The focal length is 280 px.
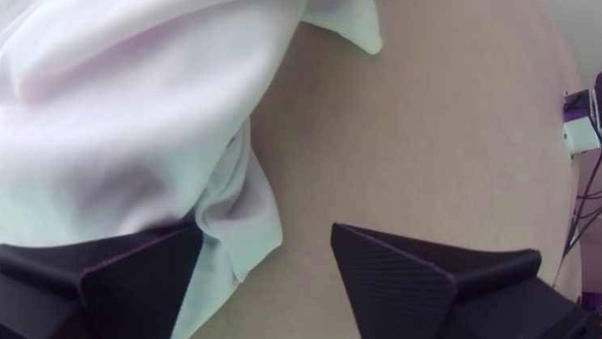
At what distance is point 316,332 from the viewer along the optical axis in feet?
0.441

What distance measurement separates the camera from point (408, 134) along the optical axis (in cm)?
16.0

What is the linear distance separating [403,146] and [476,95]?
3.83 inches

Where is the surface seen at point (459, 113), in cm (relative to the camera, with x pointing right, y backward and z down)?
(11.8, -17.7, -3.9)

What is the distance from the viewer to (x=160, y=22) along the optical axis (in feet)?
0.244

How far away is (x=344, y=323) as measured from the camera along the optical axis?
13.9 centimetres

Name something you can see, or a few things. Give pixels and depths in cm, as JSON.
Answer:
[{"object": "t-shirt", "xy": [245, 217], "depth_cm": 10.5}]

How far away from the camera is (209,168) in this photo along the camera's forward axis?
83 millimetres

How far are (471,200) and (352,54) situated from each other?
0.429 feet

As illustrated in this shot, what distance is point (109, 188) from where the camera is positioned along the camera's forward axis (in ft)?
0.229

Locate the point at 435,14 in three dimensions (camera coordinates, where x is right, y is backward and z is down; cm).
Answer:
(11.4, -18.3, -12.3)

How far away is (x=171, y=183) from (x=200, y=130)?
0.019m

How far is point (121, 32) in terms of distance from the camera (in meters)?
0.070

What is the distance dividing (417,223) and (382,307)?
0.097 m

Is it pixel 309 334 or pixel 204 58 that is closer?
pixel 204 58

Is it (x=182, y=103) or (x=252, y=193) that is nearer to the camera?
(x=182, y=103)

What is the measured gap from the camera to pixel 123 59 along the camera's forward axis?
7.4cm
